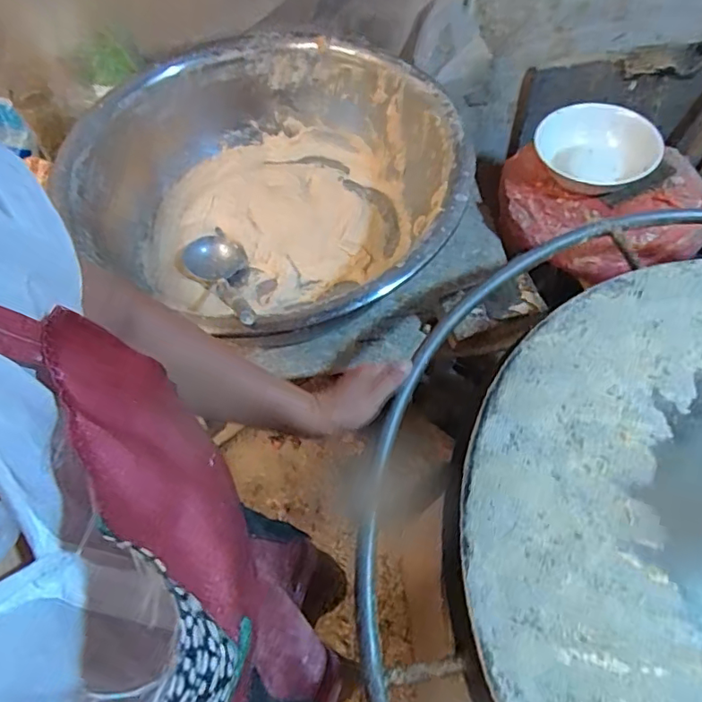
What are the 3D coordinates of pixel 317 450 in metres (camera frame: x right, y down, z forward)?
(-0.088, 0.261, 1.397)

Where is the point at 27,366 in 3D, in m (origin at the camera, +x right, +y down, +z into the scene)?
(-0.138, 0.007, 0.227)

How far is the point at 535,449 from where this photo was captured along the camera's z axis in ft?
1.656

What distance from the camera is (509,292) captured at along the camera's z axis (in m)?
0.806

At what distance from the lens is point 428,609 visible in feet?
3.879

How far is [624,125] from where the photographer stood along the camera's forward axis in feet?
2.825

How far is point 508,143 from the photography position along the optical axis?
1167mm

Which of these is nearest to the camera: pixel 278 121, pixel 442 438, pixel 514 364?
pixel 514 364

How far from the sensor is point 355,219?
94.0 cm

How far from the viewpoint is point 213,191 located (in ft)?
3.252

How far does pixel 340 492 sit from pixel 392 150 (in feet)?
2.694

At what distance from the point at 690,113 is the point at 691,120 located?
1.5cm

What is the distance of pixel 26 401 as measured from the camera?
222 mm

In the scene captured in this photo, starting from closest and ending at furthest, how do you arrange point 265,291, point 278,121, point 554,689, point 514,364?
point 554,689, point 514,364, point 265,291, point 278,121

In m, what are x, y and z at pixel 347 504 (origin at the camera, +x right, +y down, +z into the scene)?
(-0.008, 0.383, 1.330)

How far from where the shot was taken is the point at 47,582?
21.4 centimetres

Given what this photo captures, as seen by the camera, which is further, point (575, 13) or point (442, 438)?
point (442, 438)

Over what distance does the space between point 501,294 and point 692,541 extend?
1.428 ft

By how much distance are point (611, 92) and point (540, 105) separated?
0.132 meters

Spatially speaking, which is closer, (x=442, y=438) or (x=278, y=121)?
(x=278, y=121)

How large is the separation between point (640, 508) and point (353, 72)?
0.810 meters

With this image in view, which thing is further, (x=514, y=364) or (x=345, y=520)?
(x=345, y=520)

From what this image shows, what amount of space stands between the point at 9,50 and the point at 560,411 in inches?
39.96
